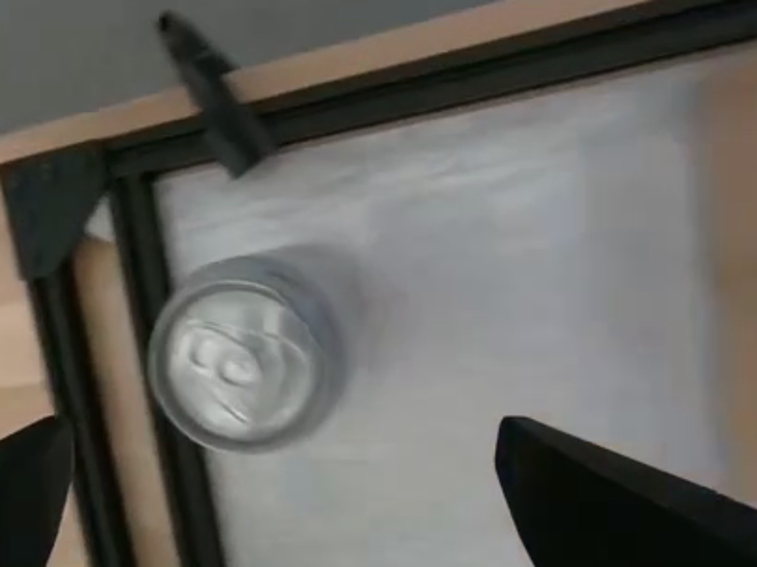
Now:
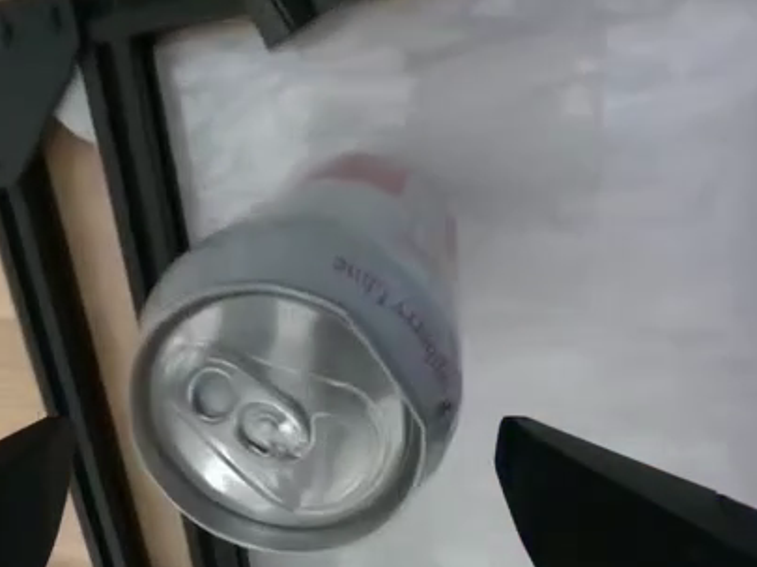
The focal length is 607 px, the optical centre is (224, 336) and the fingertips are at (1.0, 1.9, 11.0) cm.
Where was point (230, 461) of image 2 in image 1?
[217, 398]
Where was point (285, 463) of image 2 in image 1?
[248, 389]
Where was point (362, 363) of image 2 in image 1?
[286, 330]
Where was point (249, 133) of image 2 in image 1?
[221, 236]
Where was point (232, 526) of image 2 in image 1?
[219, 445]
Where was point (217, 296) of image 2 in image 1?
[206, 289]
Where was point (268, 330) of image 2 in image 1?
[234, 309]
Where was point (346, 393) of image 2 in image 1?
[281, 343]
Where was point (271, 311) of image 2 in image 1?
[234, 305]
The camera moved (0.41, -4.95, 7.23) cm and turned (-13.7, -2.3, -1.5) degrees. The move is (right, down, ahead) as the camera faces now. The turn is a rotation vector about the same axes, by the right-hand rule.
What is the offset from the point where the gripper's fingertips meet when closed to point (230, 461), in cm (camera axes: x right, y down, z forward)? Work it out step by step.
In image 1: (217, 398)
Lens distortion: small
Without the rotation = (217, 398) rotated by (13.7, 2.3, 1.5) degrees = (242, 252)
Shift in y = 252 - 461 = -209 px
Pixels from centre = 252 - 336 = -84 px
Depth = (focal length * move down - pixels from centre * move ahead) / shift = (607 * (-4.95) - (-84) * 7.23) / (-209) = (-3004.65 - (-607.32)) / (-209) = -2397.33 / (-209) = 11.5 cm
Right of the camera = (x - centre x) * depth / focal length = (230 - 224) * 11.5 / 607 = 0.1 cm
Down from the camera = (y - centre y) * depth / focal length = (461 - 336) * 11.5 / 607 = 2.4 cm
Offset = (right, down, depth) - fingertips = (0.1, 2.4, 11.5) - (1.0, 1.9, 11.0) = (-0.9, 0.5, 0.5) cm
Would the fingertips close on that exact spot? yes
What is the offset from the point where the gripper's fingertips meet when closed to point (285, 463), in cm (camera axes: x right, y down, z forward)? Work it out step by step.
In image 1: (248, 389)
Lens distortion: small
Without the rotation = (248, 389) rotated by (13.7, 2.3, 1.5) degrees = (273, 244)
Shift in y = 244 - 463 = -219 px
Pixels from centre = 244 - 336 = -92 px
Depth = (focal length * move down - pixels from centre * move ahead) / shift = (607 * (-4.95) - (-92) * 7.23) / (-219) = (-3004.65 - (-665.16)) / (-219) = -2339.49 / (-219) = 10.7 cm
Right of the camera = (x - centre x) * depth / focal length = (285 - 224) * 10.7 / 607 = 1.1 cm
Down from the camera = (y - centre y) * depth / focal length = (463 - 336) * 10.7 / 607 = 2.2 cm
Offset = (right, down, depth) - fingertips = (1.1, 2.2, 10.7) - (1.0, 1.9, 11.0) = (0.1, 0.3, -0.3) cm
Would the fingertips close on that exact spot? yes
